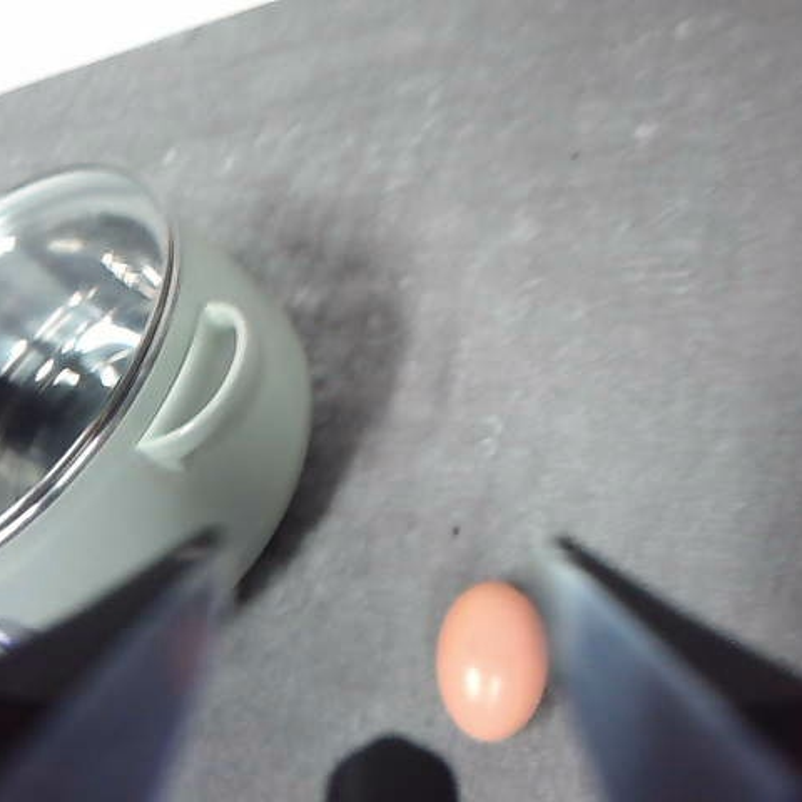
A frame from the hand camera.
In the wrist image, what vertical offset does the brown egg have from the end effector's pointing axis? down by 0.121 metres
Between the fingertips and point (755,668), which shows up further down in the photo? point (755,668)
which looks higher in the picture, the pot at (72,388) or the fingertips the pot at (72,388)
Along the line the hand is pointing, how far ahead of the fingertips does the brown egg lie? 0.112 metres
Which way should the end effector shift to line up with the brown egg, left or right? right
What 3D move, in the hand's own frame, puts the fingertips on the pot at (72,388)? left by 0.179 metres / down by 0.082 metres / forward by 0.299 metres
